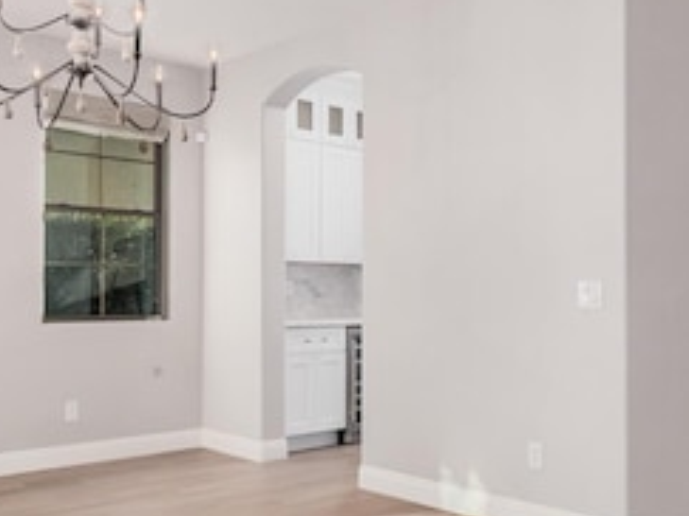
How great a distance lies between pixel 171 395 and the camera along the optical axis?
6214mm

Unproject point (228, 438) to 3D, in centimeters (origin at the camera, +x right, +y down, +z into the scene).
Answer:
(-80, 125, 611)

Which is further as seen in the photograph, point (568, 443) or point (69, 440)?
point (69, 440)

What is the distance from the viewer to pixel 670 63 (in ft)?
12.6

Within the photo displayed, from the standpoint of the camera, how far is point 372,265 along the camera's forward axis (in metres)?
5.01

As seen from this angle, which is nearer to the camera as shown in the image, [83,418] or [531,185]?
[531,185]

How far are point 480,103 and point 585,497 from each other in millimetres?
1948

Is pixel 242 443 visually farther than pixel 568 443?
Yes

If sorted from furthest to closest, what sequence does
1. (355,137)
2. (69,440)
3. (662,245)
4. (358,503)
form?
1. (355,137)
2. (69,440)
3. (358,503)
4. (662,245)

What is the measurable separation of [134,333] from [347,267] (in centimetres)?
192

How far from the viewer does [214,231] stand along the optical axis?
20.9ft

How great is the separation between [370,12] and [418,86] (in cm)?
62

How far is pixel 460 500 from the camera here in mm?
4478

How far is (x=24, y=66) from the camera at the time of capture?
5.57 meters

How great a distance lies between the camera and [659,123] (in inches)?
151

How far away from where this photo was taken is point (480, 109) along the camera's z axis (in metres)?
4.47

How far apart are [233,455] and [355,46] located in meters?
2.79

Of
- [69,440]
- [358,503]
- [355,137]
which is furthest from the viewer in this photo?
[355,137]

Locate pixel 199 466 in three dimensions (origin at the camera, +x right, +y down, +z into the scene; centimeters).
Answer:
(-92, 134, 565)

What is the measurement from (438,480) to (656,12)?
2.47 meters

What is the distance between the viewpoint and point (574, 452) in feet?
13.1

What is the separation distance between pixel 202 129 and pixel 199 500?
2834 mm

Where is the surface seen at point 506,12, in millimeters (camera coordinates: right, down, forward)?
(781, -1179, 4369)
